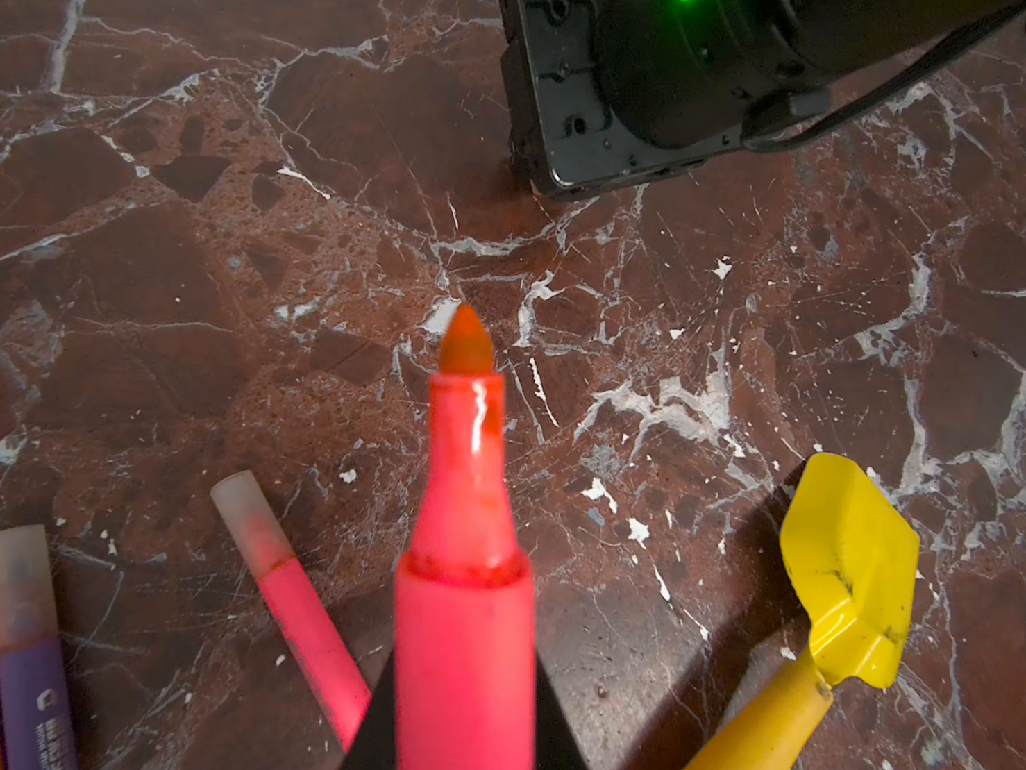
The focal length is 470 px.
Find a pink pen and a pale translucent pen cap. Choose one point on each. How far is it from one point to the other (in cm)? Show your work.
Pink pen: pixel (318, 648), depth ~ 16.1 cm
Pale translucent pen cap: pixel (240, 501), depth ~ 17.0 cm
Difference across the image ~ 5.5 cm
Depth difference = 17.0 - 16.1 = 0.9 cm
Distance = sqrt(difference across the image**2 + depth difference**2) = sqrt(5.5**2 + 0.9**2) = 5.6 cm
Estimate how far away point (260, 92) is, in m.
0.233
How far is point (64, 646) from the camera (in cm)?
15.9
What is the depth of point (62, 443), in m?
0.176
